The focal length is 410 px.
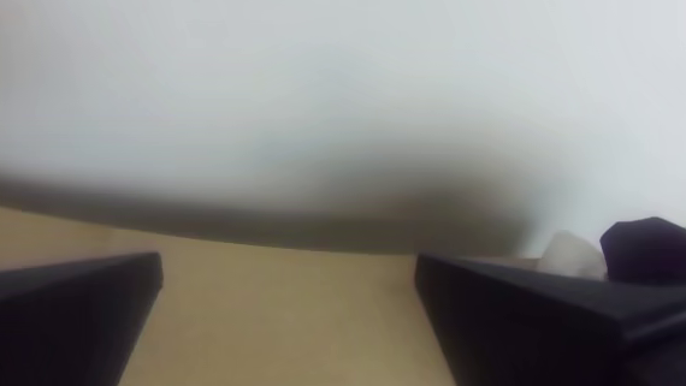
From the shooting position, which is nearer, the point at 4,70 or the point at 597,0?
the point at 597,0

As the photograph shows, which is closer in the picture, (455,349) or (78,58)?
(455,349)

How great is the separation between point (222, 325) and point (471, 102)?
33.4 centimetres

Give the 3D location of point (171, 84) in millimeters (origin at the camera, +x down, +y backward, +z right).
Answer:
(-116, -409, -184)

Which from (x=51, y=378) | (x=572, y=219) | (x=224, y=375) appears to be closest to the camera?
(x=51, y=378)

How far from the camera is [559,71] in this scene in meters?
0.398

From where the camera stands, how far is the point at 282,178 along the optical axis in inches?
19.71

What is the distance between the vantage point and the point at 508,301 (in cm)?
7.3

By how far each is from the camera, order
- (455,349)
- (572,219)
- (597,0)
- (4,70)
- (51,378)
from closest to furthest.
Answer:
(51,378), (455,349), (597,0), (4,70), (572,219)

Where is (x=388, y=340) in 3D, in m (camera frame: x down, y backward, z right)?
(0.124, -0.331, 0.040)

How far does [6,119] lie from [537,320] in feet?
2.066

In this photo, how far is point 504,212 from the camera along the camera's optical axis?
0.543 metres

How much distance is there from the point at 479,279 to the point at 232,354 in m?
0.275

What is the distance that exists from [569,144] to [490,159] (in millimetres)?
111

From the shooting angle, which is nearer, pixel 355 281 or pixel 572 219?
pixel 355 281

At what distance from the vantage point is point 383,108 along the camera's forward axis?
434mm

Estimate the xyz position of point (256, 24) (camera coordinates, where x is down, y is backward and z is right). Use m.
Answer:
(-0.162, -0.368, -0.081)

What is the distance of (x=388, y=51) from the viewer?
38.9 cm

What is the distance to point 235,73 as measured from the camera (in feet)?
1.326

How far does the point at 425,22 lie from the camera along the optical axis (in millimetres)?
367

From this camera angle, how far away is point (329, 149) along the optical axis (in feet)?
1.546

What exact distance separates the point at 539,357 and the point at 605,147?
0.521 meters

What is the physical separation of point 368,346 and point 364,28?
0.944 ft
